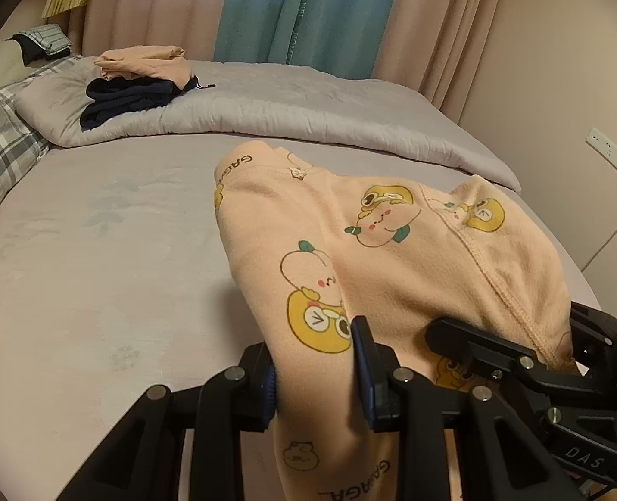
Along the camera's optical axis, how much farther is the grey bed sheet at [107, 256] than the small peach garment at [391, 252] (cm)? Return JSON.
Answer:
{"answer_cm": 15}
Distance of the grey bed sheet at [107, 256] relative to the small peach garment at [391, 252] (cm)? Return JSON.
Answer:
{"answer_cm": 33}
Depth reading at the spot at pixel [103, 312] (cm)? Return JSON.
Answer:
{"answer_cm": 22}
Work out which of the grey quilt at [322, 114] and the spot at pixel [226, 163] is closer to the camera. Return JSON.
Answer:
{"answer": "spot at pixel [226, 163]"}
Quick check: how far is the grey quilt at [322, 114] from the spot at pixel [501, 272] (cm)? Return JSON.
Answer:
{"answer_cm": 58}
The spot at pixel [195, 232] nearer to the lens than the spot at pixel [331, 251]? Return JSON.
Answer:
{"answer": false}
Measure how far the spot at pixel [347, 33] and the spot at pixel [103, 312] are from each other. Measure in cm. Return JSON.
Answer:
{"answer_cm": 141}
